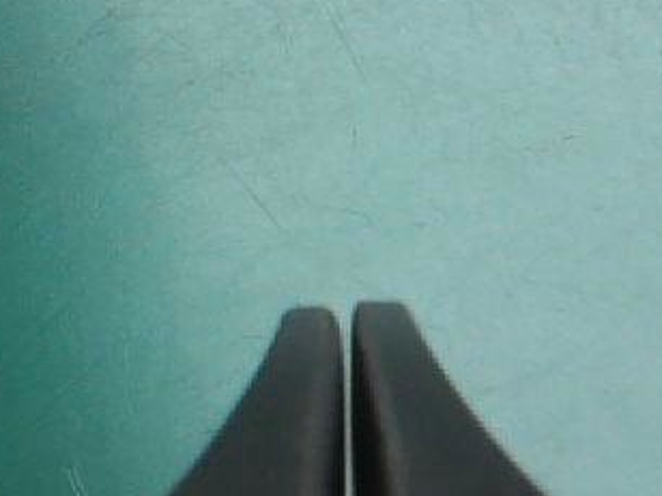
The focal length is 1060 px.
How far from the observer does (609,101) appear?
29.3 centimetres

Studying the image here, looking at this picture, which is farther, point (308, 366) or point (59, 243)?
point (59, 243)

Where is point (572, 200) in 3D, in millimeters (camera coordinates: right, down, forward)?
(64, -13, 282)

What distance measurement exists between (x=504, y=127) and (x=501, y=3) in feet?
0.137

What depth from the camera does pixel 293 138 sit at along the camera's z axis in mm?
288

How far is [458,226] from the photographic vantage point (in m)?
0.279

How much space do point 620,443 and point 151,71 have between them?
157 mm

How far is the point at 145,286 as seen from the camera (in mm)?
272

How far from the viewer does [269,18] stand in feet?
0.994

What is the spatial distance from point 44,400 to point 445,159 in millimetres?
118

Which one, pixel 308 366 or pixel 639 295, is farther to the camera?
pixel 639 295

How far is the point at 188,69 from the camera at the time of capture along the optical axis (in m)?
0.296

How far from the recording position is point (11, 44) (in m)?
0.299

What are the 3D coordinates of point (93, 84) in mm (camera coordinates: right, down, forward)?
(-66, -46, 294)

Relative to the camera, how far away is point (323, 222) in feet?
0.916

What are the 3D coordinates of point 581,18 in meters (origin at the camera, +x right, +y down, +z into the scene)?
(0.073, -0.067, 0.303)

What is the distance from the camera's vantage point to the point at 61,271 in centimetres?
27.3

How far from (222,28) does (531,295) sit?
0.115 metres

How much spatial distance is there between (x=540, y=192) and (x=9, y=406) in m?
0.143

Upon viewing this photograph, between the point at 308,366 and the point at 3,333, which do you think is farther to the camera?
the point at 3,333

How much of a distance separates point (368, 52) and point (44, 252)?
0.104m
